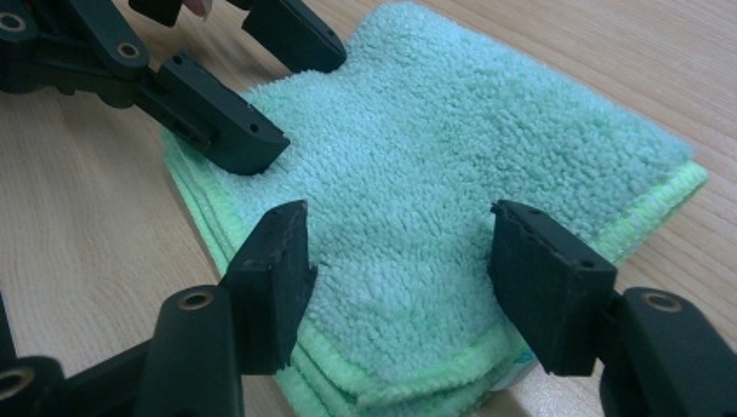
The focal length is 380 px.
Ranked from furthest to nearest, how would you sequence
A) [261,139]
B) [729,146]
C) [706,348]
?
[729,146] → [261,139] → [706,348]

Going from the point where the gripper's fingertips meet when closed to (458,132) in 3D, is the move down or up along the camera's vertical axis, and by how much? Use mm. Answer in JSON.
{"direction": "up", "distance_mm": 29}

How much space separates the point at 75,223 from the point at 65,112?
0.068m

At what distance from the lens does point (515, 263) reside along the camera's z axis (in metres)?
0.082

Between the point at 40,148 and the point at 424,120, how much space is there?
0.159 m

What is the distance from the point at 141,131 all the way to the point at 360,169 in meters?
0.108

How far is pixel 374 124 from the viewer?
0.125 meters

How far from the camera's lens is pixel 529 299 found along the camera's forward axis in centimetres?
7.7

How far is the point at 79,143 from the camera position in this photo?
0.157m

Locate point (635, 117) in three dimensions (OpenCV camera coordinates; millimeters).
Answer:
(71, -24, 100)

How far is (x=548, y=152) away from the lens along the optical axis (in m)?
0.101

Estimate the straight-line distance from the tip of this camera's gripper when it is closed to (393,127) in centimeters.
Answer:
3.4

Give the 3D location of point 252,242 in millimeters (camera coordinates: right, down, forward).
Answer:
(-22, 7, 74)

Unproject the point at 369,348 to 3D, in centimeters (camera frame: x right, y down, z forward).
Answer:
(0.0, 3.0, 8.1)

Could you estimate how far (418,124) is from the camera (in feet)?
0.396

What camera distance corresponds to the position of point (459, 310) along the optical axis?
8.7 cm

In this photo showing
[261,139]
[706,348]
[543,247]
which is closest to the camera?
[706,348]

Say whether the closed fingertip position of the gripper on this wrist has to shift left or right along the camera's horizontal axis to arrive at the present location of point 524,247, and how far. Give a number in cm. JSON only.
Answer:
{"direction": "right", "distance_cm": 2.4}

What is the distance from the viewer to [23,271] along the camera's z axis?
0.406 feet

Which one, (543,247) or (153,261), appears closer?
(543,247)

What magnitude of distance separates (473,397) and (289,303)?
44mm

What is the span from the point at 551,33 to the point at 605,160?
0.390 feet

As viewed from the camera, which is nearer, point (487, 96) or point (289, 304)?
point (289, 304)

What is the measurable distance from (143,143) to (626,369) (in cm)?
17.2

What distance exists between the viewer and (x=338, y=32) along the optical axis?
0.635ft

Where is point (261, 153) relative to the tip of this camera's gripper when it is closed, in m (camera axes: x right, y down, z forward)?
(-0.042, -0.024, 0.006)
